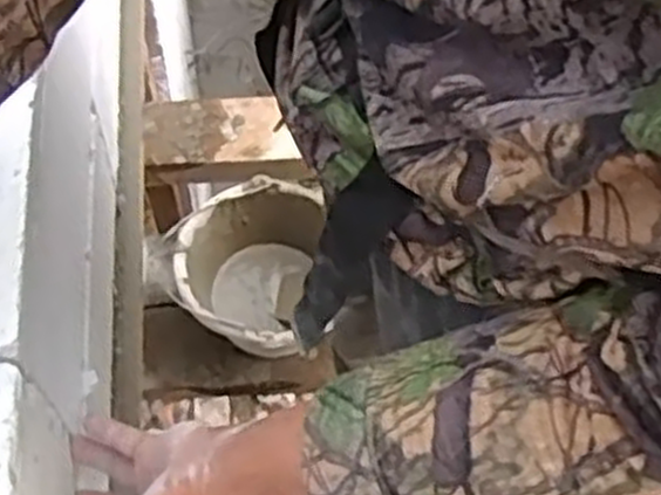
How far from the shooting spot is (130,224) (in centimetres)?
94.7

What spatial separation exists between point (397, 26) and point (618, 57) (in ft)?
0.430

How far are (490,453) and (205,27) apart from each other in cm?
203.2

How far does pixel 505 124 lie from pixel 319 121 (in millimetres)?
199

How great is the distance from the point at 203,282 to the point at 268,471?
30.88 inches

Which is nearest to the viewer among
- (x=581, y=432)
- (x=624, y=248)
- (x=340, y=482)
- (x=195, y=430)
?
(x=624, y=248)

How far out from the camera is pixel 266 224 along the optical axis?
135.5 centimetres

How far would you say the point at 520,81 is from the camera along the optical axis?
33.6cm

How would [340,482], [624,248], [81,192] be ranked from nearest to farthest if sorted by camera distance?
[624,248] → [340,482] → [81,192]

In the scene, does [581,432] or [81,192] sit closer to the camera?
[581,432]

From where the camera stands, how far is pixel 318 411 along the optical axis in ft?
1.597

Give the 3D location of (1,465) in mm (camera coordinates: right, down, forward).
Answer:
(-160, 106, 446)

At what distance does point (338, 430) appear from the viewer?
473 mm

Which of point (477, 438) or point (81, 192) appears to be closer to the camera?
point (477, 438)

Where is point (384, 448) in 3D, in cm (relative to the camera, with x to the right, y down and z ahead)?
(2.4, 9.6, 46.1)

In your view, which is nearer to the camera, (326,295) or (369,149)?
(369,149)

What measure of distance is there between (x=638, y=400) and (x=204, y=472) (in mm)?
235

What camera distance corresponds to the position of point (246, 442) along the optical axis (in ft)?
1.683

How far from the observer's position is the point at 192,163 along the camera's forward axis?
1.500m

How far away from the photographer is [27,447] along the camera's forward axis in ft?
1.576

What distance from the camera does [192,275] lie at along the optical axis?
1.257 meters

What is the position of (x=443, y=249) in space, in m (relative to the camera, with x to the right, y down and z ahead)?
(0.057, 0.001, 0.495)
